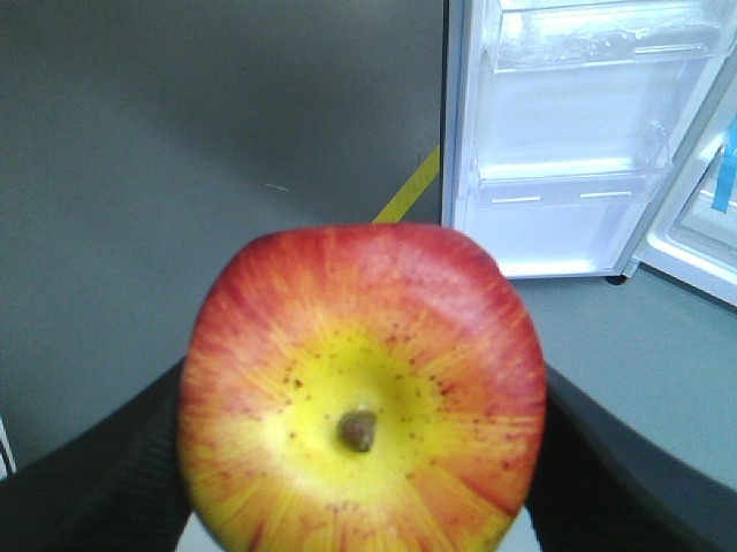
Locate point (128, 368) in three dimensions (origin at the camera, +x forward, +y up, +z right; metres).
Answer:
(1.258, -0.245, -0.523)

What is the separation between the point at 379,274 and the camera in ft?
0.359

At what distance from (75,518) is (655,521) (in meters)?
0.068

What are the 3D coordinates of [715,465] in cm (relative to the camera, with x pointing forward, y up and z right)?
(103.9, -37.9, 63.3)

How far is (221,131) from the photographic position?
1.635 meters

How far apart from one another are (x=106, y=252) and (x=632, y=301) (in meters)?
1.246

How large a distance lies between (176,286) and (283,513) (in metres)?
1.346

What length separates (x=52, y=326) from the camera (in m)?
1.337

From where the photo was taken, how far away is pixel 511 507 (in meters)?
0.096

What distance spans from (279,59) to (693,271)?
51.08 inches

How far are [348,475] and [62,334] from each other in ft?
4.663

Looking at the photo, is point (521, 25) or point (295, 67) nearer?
point (521, 25)

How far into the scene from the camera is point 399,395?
0.323 feet

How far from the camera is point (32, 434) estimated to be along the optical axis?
1.198m

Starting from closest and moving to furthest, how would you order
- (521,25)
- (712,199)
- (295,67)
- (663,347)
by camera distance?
(521,25), (712,199), (663,347), (295,67)

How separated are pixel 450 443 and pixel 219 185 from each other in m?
1.501

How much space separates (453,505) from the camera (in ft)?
0.301

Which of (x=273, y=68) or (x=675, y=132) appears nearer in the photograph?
(x=675, y=132)

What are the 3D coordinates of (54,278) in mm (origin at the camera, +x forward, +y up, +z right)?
(1410, -54, -766)

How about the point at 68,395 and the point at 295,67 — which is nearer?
the point at 68,395

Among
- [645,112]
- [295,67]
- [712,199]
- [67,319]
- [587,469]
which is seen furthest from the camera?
[295,67]

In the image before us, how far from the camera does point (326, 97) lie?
1.669 m

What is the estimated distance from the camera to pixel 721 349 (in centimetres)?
115.3
